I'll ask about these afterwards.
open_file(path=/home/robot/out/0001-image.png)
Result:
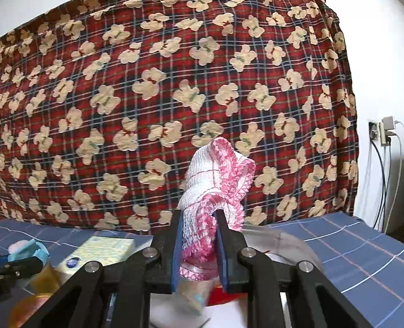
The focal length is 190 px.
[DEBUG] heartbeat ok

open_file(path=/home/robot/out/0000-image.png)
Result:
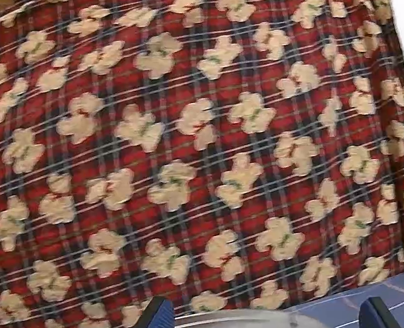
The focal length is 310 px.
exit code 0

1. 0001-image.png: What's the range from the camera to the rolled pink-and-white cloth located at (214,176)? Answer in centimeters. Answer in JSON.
{"result_cm": 13.3}
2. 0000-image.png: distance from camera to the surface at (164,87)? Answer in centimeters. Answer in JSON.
{"result_cm": 48.6}
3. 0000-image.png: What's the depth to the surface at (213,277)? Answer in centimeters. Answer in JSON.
{"result_cm": 46.3}
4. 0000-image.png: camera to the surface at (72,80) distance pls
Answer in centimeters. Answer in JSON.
{"result_cm": 45.9}
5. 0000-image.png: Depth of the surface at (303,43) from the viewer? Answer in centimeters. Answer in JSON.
{"result_cm": 51.5}
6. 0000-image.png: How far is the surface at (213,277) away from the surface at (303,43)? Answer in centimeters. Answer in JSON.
{"result_cm": 44.2}
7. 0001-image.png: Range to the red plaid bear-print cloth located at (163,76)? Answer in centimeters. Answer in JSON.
{"result_cm": 39.4}
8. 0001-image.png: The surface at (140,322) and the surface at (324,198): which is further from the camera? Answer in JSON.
{"result": "surface at (324,198)"}
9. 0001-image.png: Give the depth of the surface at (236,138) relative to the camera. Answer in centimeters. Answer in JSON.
{"result_cm": 45.2}
